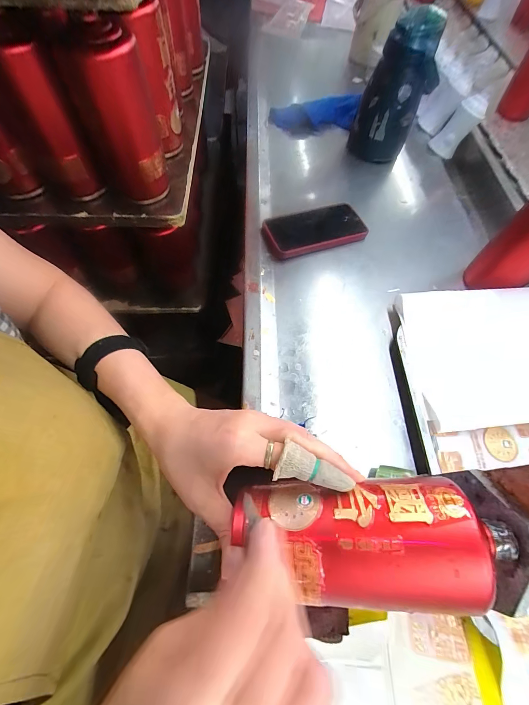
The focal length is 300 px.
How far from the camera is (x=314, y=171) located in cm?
74.0

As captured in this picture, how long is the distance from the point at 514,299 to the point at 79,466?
0.580 metres

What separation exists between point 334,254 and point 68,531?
18.63 inches

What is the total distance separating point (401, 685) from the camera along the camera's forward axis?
0.257m

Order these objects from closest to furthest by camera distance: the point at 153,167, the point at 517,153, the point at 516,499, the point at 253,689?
the point at 253,689
the point at 516,499
the point at 153,167
the point at 517,153

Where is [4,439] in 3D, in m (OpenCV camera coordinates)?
(-0.120, 0.040, 0.139)

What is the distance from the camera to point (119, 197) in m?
0.435

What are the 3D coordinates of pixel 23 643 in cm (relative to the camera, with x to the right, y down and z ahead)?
(-13.4, 16.1, 16.6)

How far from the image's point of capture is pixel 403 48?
1.754 ft

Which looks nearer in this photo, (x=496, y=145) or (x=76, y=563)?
(x=76, y=563)

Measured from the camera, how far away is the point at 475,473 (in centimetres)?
25.5

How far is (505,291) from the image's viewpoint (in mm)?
446

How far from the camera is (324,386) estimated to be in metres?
0.385

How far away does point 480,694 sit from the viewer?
25.9 cm

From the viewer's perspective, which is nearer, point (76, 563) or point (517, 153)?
point (76, 563)

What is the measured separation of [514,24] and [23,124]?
148.7 centimetres

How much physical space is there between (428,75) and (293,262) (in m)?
0.418

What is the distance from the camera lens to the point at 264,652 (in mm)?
127

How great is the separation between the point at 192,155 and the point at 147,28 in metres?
0.158

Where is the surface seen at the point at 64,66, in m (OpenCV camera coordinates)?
(-0.203, -0.291, 0.305)

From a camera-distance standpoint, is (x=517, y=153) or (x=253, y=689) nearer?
(x=253, y=689)

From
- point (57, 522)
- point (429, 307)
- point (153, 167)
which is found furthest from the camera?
point (429, 307)

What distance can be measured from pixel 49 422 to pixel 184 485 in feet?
0.351
